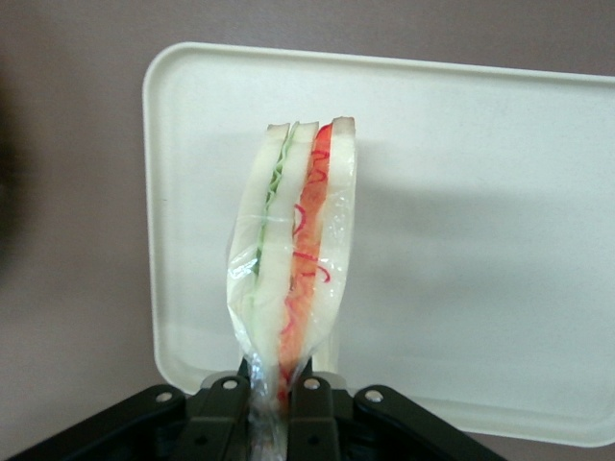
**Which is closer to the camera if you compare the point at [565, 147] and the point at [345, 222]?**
Should be the point at [345, 222].

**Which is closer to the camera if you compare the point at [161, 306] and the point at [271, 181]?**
Should be the point at [271, 181].

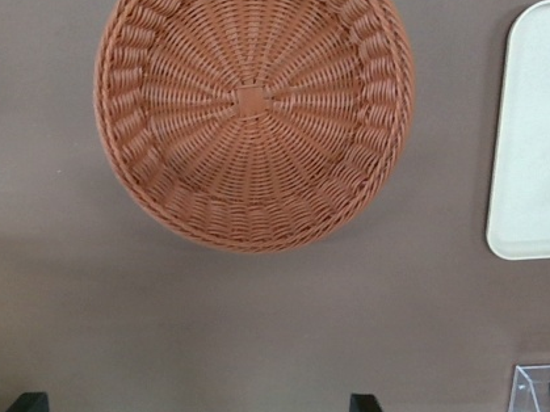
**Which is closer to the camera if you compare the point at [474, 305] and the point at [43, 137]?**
Should be the point at [43, 137].

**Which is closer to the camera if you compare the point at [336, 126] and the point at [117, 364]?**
Should be the point at [336, 126].

